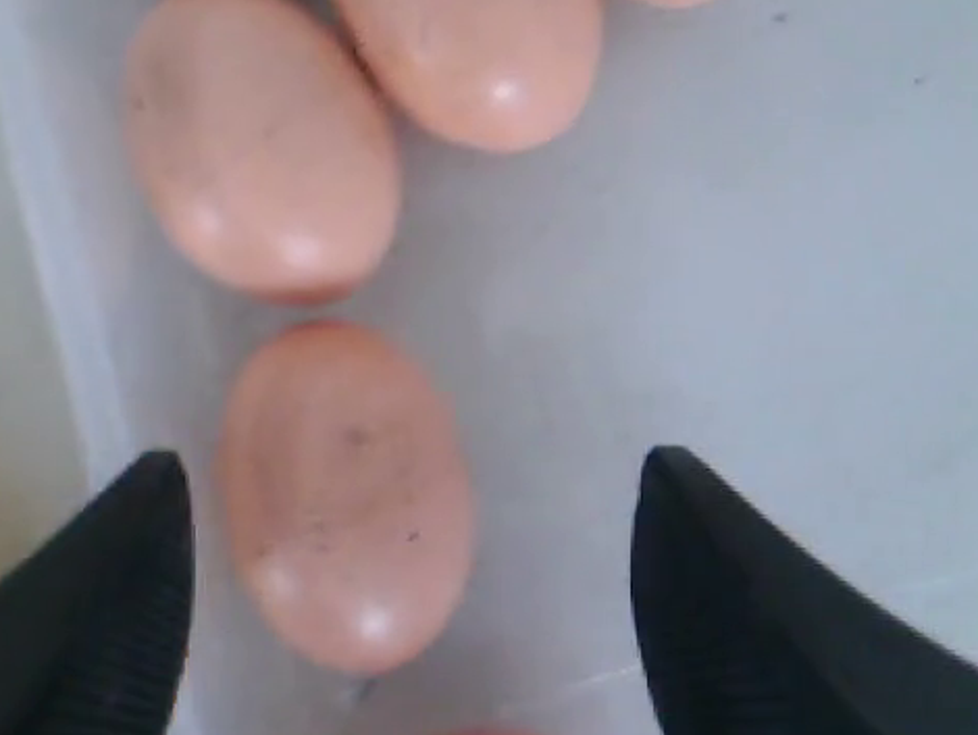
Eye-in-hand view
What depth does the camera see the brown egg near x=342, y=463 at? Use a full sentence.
From the lens, the brown egg near x=342, y=463 is about 6.3 inches away.
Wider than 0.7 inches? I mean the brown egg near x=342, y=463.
yes
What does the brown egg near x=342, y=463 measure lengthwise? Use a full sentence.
The length of the brown egg near x=342, y=463 is about 2.2 inches.
